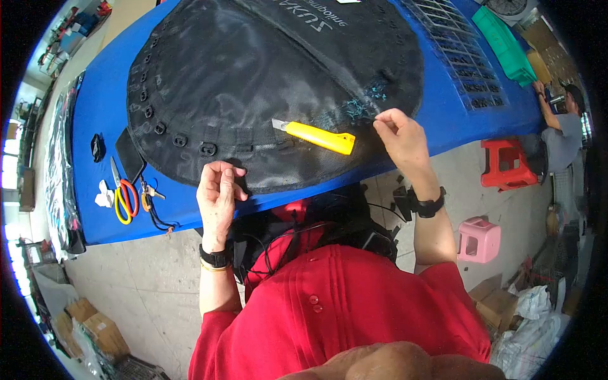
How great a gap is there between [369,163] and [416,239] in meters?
0.199

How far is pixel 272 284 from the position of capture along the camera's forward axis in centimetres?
23.7

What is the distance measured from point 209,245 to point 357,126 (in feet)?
1.187

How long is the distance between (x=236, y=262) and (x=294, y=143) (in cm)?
26.8

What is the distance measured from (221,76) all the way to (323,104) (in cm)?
25.5

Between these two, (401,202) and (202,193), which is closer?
(202,193)

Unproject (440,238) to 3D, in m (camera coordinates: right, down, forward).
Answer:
(0.255, 0.098, 0.282)

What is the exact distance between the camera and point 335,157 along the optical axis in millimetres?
366

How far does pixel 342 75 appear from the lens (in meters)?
0.368

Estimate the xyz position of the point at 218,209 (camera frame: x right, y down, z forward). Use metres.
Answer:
(-0.135, 0.039, 0.295)

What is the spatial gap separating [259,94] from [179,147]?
210 millimetres

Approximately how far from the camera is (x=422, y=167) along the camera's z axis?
264mm

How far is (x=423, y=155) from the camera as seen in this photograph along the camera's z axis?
26.3cm

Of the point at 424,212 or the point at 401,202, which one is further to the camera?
the point at 401,202

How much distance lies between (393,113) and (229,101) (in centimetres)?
33.2

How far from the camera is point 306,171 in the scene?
0.364m

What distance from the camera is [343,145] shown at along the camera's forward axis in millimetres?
354

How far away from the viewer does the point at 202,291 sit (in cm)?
31.7

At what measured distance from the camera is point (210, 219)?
0.296 metres

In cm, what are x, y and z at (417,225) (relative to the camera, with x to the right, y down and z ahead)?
(23.0, 7.9, 33.3)
